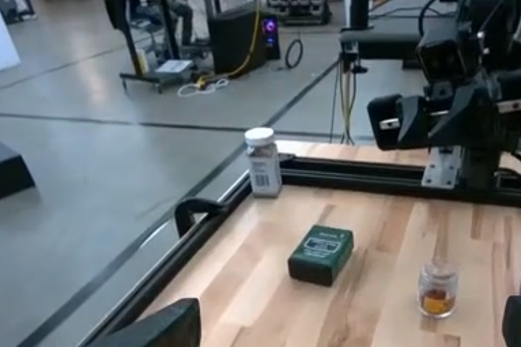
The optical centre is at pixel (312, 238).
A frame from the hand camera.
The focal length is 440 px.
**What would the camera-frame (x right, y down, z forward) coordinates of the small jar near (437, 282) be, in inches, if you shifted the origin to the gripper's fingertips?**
4.7, 1.1, 13.7

